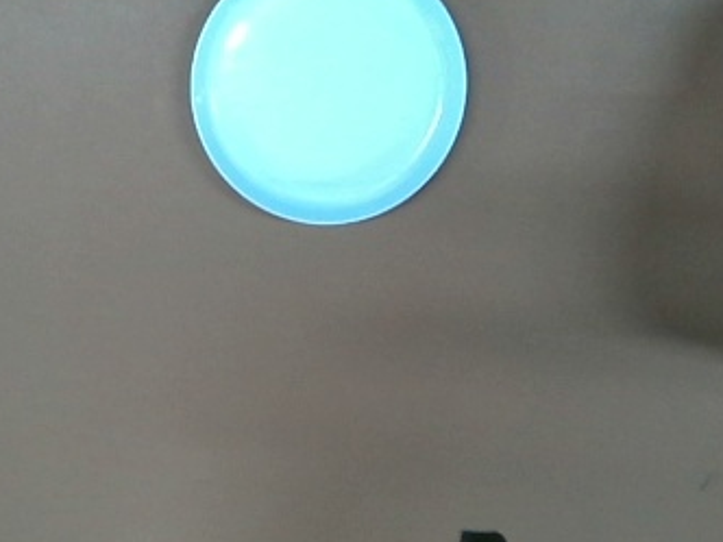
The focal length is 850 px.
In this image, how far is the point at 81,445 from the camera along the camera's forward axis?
0.64 metres

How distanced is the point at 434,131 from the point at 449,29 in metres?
0.07

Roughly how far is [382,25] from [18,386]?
0.38 meters

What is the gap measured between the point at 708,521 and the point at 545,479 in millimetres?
130

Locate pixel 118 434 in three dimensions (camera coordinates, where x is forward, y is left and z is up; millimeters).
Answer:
(635, 187, -126)

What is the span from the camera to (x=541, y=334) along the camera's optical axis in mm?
639

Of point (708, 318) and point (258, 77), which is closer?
point (258, 77)

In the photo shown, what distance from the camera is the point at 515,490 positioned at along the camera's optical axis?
26.18 inches

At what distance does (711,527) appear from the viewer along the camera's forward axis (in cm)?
68.2

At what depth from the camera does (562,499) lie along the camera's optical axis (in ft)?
2.20

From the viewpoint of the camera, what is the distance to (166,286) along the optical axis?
2.008 ft

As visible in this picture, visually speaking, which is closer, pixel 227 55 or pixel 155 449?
pixel 227 55

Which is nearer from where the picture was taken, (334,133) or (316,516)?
(334,133)

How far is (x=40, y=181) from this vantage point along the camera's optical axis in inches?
23.19

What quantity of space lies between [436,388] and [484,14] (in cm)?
27.0

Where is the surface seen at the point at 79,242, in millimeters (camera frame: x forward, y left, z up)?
(600, 207, 21)

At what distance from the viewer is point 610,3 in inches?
23.20

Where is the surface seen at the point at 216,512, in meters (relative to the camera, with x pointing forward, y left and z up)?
(0.654, 0.114, -0.189)

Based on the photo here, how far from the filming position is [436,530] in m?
0.67

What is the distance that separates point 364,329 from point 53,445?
0.26 meters

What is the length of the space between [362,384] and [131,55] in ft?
0.96
